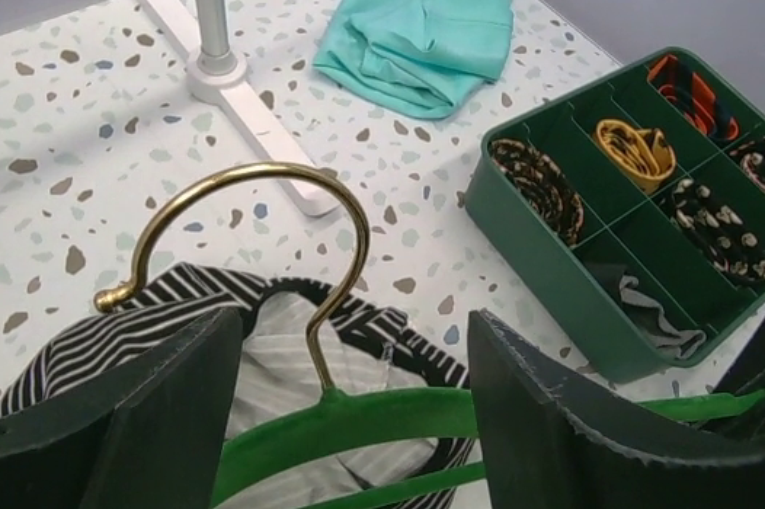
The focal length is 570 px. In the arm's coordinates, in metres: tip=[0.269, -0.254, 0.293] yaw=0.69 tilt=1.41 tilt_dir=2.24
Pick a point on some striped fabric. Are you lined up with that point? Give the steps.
Striped fabric: pixel (373, 354)
Going straight down, the gripper lands at: (303, 469)
Gap right in the picture ≈ 0.035 m
Gap up in the picture ≈ 0.062 m
Picture right, in the arm's axes = (cos(yaw), sin(yaw)) = (cos(0.69), sin(0.69)) = (0.771, 0.637)
Picture up, in the arm's axes = (-sin(yaw), cos(yaw)) = (-0.637, 0.771)
Move = gap right × picture right + gap up × picture up = 0.035 × (0.771, 0.637) + 0.062 × (-0.637, 0.771) = (-0.013, 0.070) m
Goal = tip + move = (0.269, -0.254) + (-0.013, 0.070) = (0.256, -0.184) m
Length of the move = √((-0.013)² + 0.070²) = 0.071 m
Lined up (within 0.02 m)? 0.071 ≥ 0.02, so no
